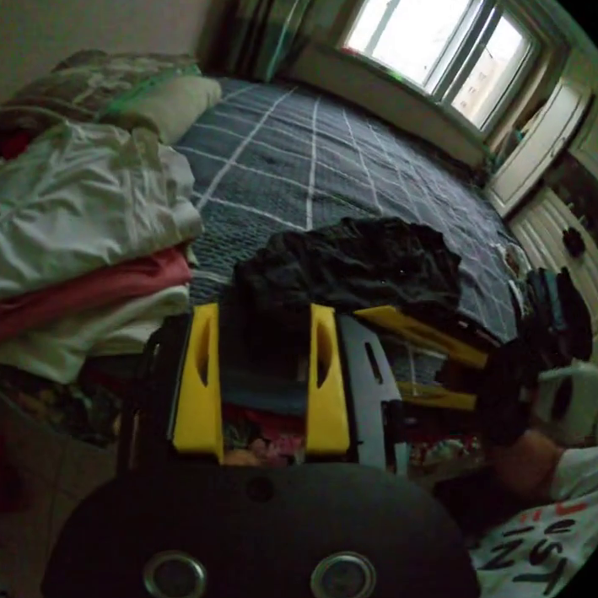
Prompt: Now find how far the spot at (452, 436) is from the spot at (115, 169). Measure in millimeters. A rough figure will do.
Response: 596

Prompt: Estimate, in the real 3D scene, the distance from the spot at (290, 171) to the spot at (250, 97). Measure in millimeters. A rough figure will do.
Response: 709

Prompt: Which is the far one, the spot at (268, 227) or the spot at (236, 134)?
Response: spot at (236, 134)

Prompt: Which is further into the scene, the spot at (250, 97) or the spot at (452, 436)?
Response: spot at (250, 97)

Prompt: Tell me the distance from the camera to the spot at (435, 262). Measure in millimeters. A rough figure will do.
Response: 489

